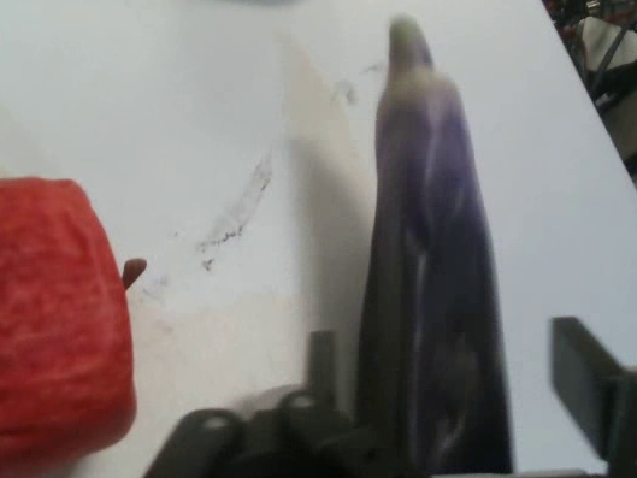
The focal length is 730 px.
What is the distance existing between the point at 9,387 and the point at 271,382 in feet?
0.32

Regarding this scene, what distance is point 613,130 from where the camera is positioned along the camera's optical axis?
0.60 meters

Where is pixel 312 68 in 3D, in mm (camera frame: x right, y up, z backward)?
(-2, 65, -276)

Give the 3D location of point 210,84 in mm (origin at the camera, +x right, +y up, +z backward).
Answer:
(-38, 54, -254)

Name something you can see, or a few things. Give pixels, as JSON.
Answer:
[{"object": "eggplant", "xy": [436, 273]}]

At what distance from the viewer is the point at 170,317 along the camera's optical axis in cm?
21.6

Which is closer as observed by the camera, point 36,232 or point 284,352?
point 36,232

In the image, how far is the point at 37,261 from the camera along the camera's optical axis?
144 mm

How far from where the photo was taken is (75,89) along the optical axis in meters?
0.23

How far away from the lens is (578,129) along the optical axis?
32.6cm

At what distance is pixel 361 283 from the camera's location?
0.25m

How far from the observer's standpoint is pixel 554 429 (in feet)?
0.85

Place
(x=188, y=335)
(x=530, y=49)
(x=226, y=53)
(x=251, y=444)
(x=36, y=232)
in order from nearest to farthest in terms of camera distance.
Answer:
(x=251, y=444), (x=36, y=232), (x=188, y=335), (x=226, y=53), (x=530, y=49)

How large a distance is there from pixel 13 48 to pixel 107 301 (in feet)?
0.39

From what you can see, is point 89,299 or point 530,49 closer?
point 89,299

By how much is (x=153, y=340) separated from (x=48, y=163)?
0.204 feet

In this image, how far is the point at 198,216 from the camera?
23.2cm

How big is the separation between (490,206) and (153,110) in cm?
13.4
